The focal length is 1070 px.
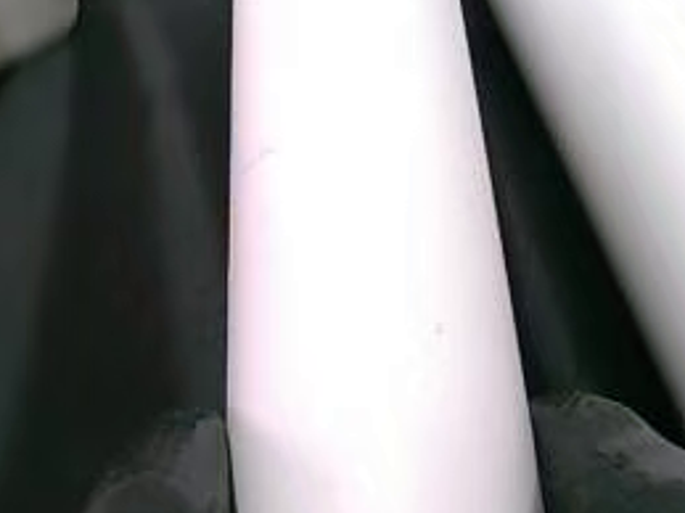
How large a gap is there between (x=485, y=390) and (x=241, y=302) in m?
0.03

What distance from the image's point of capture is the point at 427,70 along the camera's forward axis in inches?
4.87

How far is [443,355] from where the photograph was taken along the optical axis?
89 mm

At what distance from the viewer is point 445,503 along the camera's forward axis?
0.08m

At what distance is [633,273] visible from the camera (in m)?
0.12

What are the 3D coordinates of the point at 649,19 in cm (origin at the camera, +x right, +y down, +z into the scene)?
(3.9, -3.0, 14.4)

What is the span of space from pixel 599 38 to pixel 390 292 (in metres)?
0.07

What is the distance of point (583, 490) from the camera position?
74 mm

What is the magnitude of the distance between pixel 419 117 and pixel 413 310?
3.0 cm

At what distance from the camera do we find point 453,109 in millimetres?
120

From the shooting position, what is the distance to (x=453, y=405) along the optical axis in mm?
85

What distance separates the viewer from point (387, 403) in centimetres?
8.6

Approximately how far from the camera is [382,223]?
0.10m

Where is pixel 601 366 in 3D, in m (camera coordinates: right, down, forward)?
(0.029, 0.013, 0.122)

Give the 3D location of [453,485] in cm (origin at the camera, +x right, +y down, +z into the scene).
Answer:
(0.8, 1.7, 8.0)
